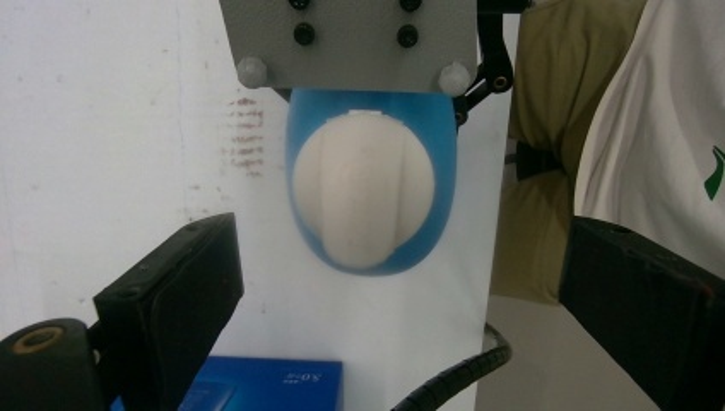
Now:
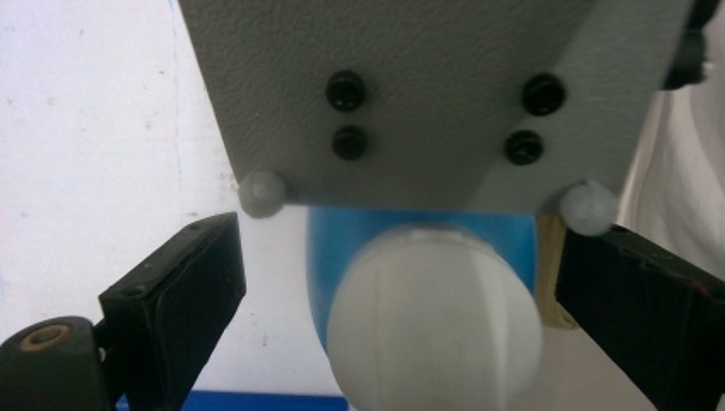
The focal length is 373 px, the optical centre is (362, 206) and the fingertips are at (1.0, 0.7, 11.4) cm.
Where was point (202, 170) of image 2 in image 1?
[204, 145]
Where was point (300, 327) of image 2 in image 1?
[296, 296]
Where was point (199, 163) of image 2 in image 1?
[201, 138]
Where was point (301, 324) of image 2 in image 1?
[297, 293]
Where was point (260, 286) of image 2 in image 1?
[259, 257]
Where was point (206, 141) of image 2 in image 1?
[207, 117]
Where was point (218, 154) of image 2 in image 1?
[219, 130]
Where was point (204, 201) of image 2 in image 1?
[205, 175]
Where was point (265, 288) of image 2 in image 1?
[263, 259]
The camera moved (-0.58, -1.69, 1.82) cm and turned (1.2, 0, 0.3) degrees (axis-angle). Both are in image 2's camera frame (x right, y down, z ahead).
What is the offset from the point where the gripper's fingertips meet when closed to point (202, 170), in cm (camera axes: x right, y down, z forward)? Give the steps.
Same point in image 1: (204, 145)
Lens distortion: small
With the camera's turn undone = (204, 145) rotated by (-1.2, 0, -0.3) degrees = (204, 154)
Shift in y = 154 - 170 = -16 px
Pixels from centre = 154 - 206 = -52 px
Depth = (focal length * move down - pixels from centre * move ahead) / shift = (373 * (-1.69) - (-52) * 1.82) / (-16) = (-630.37 - (-94.64)) / (-16) = -535.73 / (-16) = 33.5 cm
Right of the camera ≈ -14.5 cm
Down from the camera ≈ -3.2 cm
Offset = (right, down, depth) - fingertips = (-14.5, -3.2, 33.5) - (1.0, 0.7, 11.4) = (-15.5, -3.9, 22.1) cm
Between the fingers? no
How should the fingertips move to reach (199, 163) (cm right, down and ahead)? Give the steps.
Same point in image 1: (201, 138)
Lens distortion: small
With the camera's turn undone = (201, 138) rotated by (-1.2, 0, -0.3) degrees = (201, 147)
Shift in y = 147 - 163 = -16 px
Pixels from centre = 147 - 206 = -59 px
Depth = (focal length * move down - pixels from centre * move ahead) / shift = (373 * (-1.69) - (-59) * 1.82) / (-16) = (-630.37 - (-107.38)) / (-16) = -522.99 / (-16) = 32.7 cm
Right of the camera ≈ -14.5 cm
Down from the camera ≈ -3.8 cm
Offset = (right, down, depth) - fingertips = (-14.5, -3.8, 32.7) - (1.0, 0.7, 11.4) = (-15.5, -4.5, 21.3) cm
Between the fingers? no
